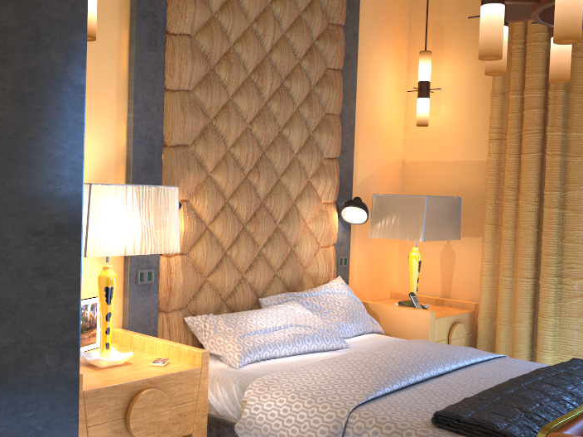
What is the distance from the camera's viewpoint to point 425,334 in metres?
4.76

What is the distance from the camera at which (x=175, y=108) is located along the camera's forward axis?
3.84 metres

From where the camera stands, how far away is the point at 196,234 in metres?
3.99

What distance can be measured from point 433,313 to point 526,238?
77 centimetres

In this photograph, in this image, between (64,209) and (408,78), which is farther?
(408,78)

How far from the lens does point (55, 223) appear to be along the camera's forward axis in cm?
203

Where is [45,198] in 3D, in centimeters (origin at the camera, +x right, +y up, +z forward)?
(-68, 6, 201)

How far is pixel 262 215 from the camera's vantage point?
14.4 feet

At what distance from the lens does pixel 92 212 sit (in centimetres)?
290

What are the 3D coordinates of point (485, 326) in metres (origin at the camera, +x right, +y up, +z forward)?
(1.31, -0.73, 5.05)

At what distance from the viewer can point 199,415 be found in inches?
128

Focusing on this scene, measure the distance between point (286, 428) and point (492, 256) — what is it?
8.02 feet

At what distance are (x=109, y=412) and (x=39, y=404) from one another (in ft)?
2.91

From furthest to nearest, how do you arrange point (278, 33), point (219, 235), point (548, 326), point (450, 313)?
point (450, 313) > point (548, 326) > point (278, 33) > point (219, 235)

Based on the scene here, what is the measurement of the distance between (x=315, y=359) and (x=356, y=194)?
5.40ft

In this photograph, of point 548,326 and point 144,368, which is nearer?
point 144,368

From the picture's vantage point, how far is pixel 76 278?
2.10 metres

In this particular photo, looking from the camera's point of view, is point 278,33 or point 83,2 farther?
point 278,33

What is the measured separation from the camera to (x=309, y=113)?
4.67m

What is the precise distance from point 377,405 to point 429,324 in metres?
1.73

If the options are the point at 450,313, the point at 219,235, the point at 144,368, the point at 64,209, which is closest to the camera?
the point at 64,209

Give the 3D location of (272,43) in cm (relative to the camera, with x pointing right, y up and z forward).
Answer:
(-11, 104, 439)

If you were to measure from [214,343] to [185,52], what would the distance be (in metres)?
1.53
